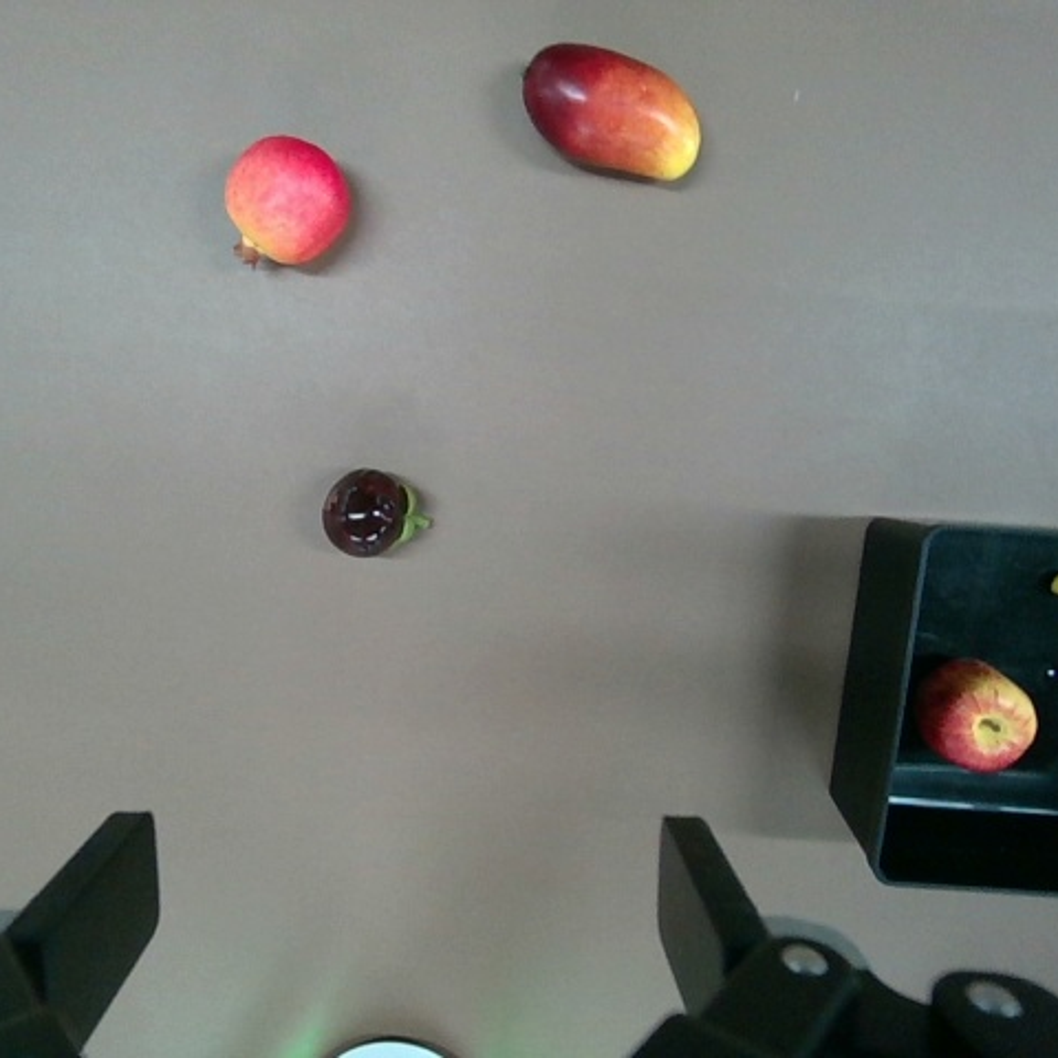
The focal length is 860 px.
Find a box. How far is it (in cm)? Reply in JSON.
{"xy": [871, 686], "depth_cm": 58.0}
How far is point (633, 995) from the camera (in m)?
0.689
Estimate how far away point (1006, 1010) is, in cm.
9.3
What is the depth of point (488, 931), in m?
0.684
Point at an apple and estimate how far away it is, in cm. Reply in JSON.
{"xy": [977, 715], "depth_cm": 57.3}
